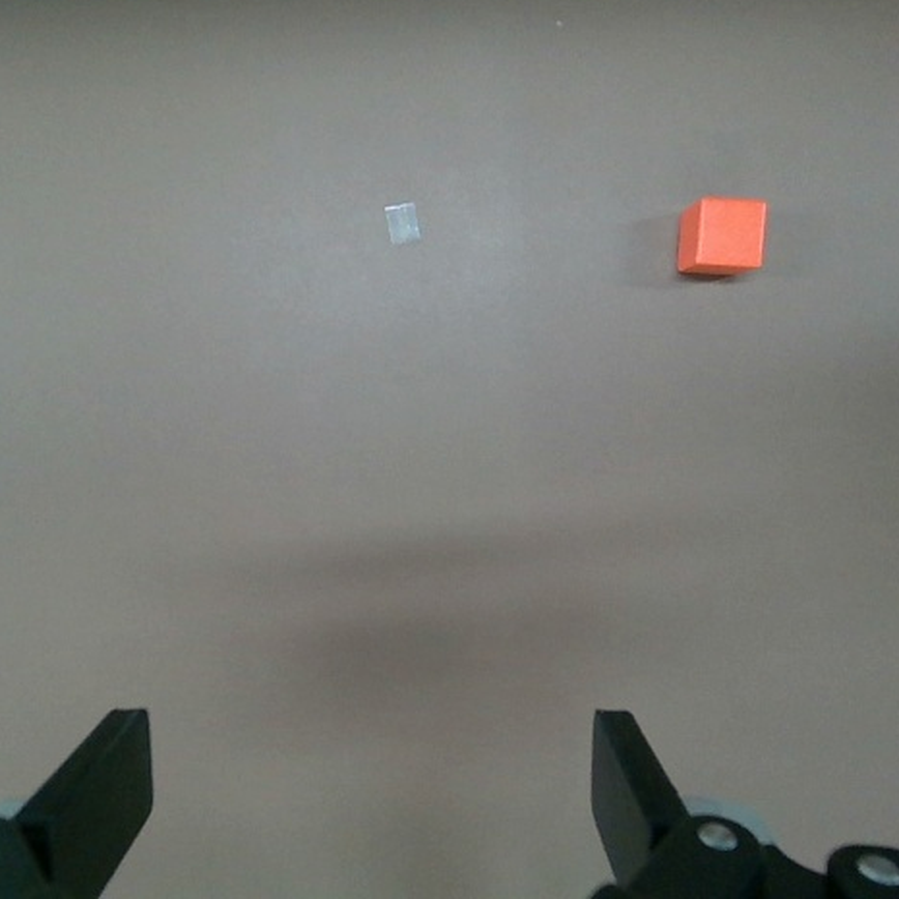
Is the orange block at (722,231) small enough across to fit a 2cm opening?
no

